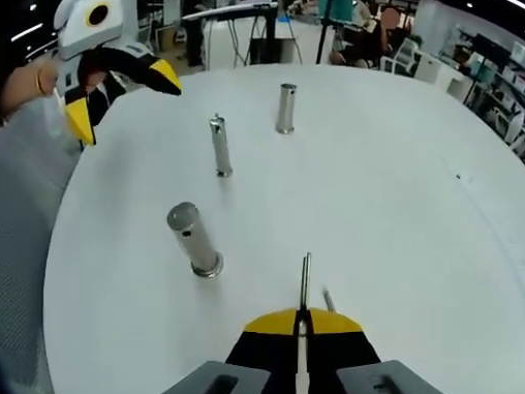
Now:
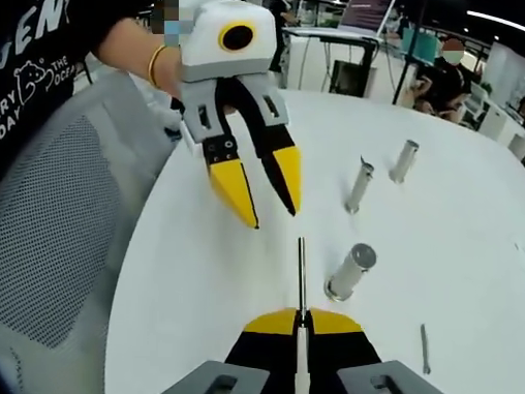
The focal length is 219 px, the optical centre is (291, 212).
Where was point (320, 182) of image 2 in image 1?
[194, 152]
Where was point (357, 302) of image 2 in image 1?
[228, 270]
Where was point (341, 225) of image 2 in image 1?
[211, 190]
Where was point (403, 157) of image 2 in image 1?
[283, 104]
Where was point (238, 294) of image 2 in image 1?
[115, 282]
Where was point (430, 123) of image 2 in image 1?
[337, 72]
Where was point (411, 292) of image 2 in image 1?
[302, 247]
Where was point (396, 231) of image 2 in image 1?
[278, 181]
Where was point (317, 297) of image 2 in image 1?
[183, 271]
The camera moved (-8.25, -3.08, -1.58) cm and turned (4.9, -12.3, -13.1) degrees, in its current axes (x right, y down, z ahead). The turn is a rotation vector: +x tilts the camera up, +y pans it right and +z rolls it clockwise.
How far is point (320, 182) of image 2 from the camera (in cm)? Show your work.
Match in image 1: (194, 152)
Lens distortion: too large to triangulate
Estimated depth ≈ 27.4 cm
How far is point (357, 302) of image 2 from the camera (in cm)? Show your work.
Match in image 1: (228, 270)
Lens distortion: too large to triangulate
Estimated depth ≈ 17.8 cm
